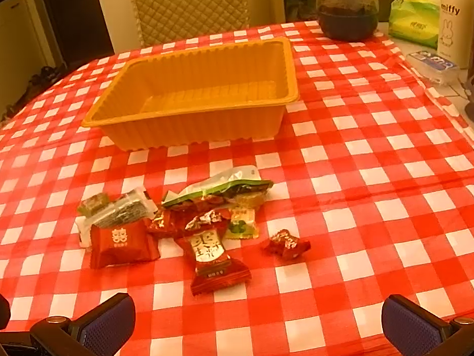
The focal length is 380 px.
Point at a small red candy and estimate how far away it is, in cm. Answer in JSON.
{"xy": [288, 245], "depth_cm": 32.3}
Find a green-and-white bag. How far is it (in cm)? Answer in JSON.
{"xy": [222, 185], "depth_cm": 37.6}
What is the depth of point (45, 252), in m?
0.373
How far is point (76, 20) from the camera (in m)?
2.786
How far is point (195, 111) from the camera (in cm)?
41.8
